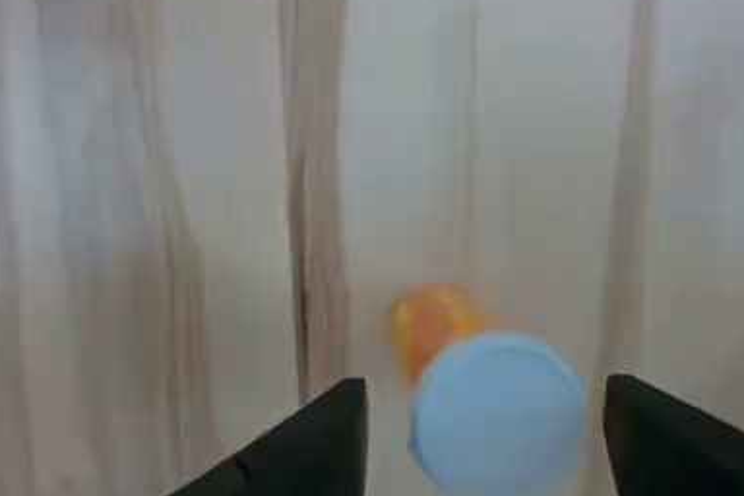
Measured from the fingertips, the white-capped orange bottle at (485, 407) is 0.015 m away.
